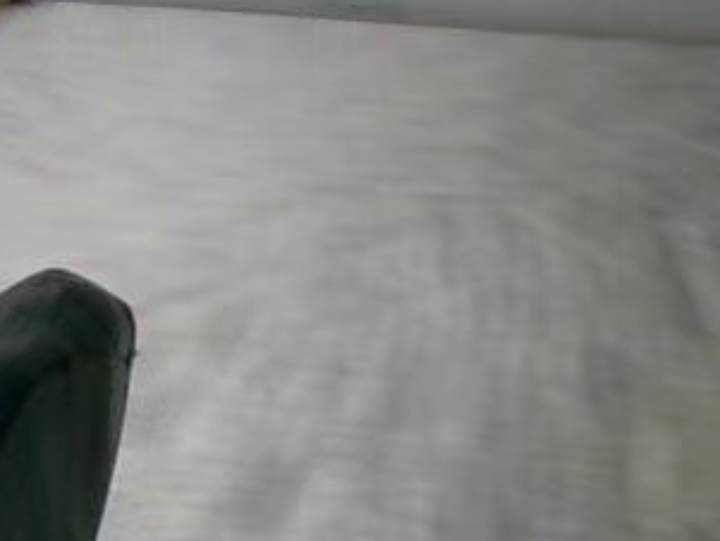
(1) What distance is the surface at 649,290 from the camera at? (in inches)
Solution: 33.0 inches
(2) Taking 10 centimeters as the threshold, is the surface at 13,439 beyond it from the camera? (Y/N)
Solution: N
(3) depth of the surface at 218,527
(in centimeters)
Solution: 60.8 centimeters
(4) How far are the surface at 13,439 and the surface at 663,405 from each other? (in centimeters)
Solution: 69.2 centimeters
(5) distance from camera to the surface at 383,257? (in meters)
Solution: 0.882 meters
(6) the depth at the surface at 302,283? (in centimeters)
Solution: 84.4 centimeters
